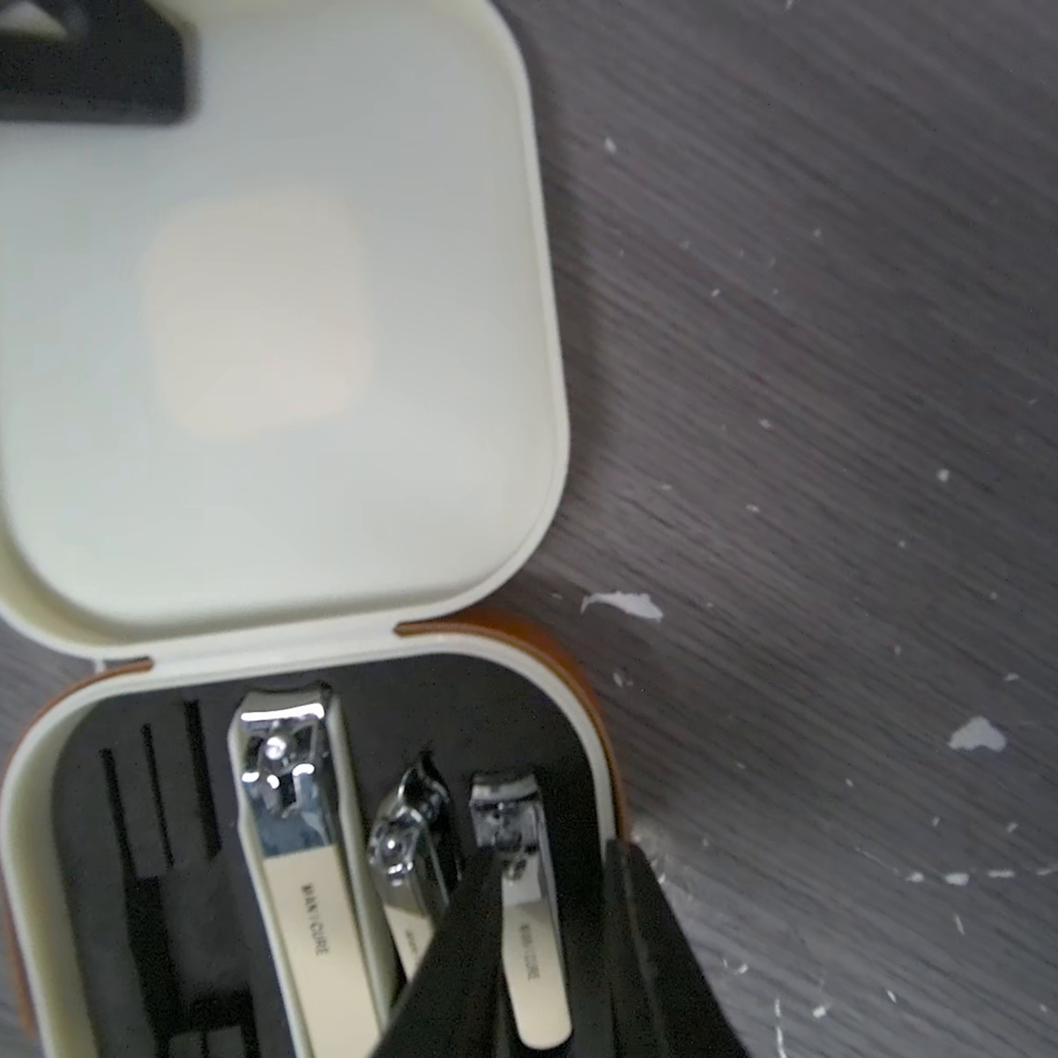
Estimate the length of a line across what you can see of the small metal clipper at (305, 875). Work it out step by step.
Real size ≈ 1.6 cm
Edges: (253, 882), (346, 870)
Size in pixels = sqrt((346 - 253)^2 + (882 - 870)^2) = 94 px
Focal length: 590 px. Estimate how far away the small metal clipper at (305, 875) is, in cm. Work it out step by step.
Depth = focal length * real size / size in pixels = 590 * 1.6 / 94 = 10.0 cm
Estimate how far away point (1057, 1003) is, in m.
0.123
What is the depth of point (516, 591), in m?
0.115
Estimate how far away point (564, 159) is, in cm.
10.8
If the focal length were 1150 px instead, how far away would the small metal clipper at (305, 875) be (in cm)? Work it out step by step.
Depth = focal length * real size / size in pixels = 1150 * 1.6 / 94 = 19.6 cm
